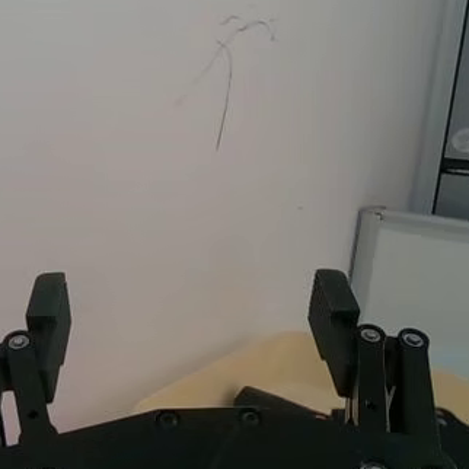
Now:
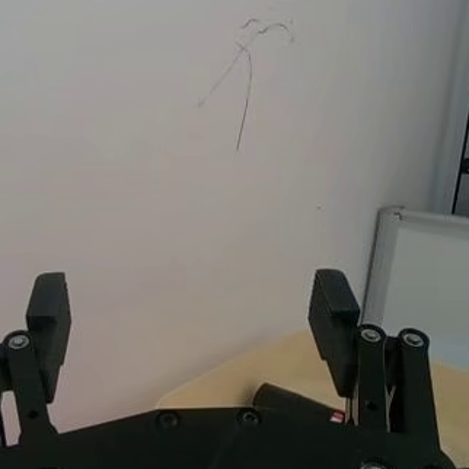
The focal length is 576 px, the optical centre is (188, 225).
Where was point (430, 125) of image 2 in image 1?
[410, 126]
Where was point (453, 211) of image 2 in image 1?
[433, 211]
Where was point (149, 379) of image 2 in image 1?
[129, 384]
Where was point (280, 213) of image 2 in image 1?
[262, 213]
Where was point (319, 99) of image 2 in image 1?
[301, 98]
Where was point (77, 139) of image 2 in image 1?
[53, 136]
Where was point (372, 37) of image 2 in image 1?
[353, 36]
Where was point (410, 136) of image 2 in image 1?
[390, 136]
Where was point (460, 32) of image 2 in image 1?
[440, 33]
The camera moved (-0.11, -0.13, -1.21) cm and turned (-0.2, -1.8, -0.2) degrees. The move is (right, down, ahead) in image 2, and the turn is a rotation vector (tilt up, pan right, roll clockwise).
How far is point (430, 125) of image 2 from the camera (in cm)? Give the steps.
Same point in image 1: (410, 126)
Lens distortion: small
Corrected for the turn = (410, 126) rotated by (0.2, 1.8, 0.2) degrees = (432, 123)
Parallax in x = 432 − 430 = 2 px, too small to triangulate
Depth ≈ 110.8 cm
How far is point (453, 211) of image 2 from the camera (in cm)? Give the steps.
Same point in image 1: (433, 211)
Lens distortion: small
Corrected for the turn = (433, 211) rotated by (0.2, 1.8, 0.2) degrees = (455, 210)
Parallax in x = 455 − 453 = 2 px, too small to triangulate
Depth ≈ 123.0 cm
